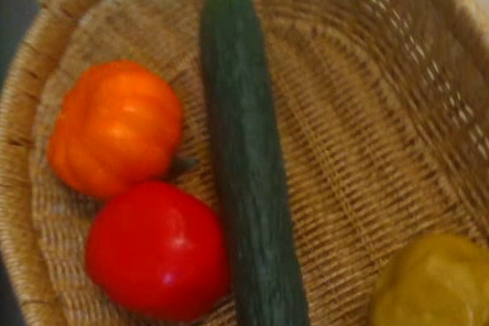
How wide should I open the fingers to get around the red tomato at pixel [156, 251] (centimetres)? Probably around 7.7 cm.
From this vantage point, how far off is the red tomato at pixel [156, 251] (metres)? It's 0.328 m away.
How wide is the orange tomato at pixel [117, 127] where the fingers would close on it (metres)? Something like 0.070 m.
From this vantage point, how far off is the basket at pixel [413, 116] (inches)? About 14.0 in from the camera.
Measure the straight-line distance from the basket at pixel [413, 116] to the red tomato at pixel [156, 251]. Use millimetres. Roughly 153 mm.
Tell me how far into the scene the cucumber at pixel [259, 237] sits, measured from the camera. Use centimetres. Its depth is about 32.6 cm.
